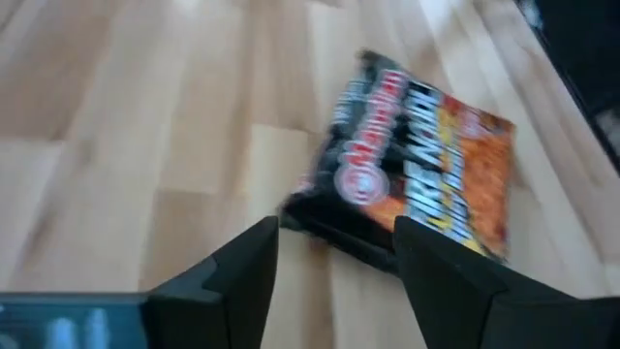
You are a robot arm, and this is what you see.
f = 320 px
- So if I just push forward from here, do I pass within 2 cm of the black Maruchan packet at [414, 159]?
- nope
